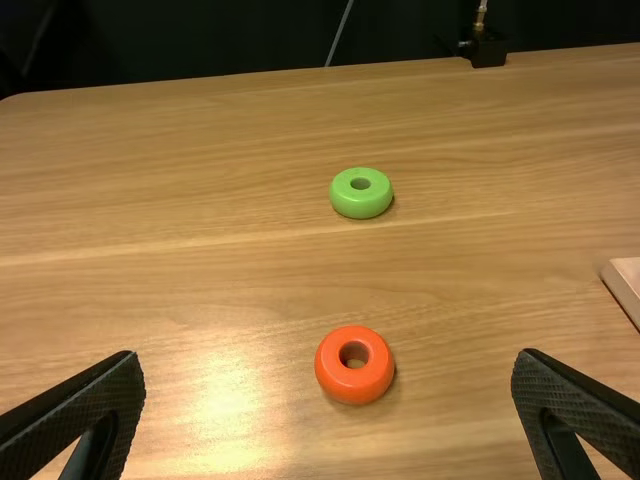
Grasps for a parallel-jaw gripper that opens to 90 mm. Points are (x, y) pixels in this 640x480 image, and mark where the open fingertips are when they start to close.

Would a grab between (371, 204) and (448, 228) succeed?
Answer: No

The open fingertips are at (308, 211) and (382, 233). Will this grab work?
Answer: No

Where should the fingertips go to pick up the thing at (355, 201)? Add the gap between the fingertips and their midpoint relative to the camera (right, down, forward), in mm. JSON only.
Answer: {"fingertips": [[317, 198], [404, 199]], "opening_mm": 73, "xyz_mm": [32, -33, 331]}

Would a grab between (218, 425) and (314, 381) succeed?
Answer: No

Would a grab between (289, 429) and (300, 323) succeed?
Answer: No

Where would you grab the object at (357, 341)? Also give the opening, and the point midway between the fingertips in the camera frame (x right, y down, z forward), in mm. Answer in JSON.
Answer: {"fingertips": [[296, 369], [411, 373]], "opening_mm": 64, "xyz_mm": [17, 75, 218]}

